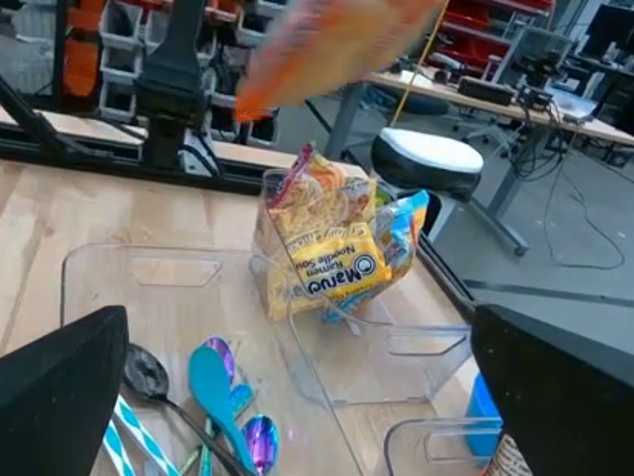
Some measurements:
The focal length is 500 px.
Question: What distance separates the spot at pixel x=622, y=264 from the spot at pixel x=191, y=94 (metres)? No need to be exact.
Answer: 3.3 metres

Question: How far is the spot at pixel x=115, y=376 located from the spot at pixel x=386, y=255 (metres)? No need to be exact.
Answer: 0.4 metres

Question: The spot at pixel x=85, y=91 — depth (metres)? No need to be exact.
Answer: 2.5 metres

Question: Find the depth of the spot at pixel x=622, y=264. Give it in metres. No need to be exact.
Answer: 3.3 metres

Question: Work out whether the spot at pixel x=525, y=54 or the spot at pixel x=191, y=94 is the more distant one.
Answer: The spot at pixel x=525, y=54

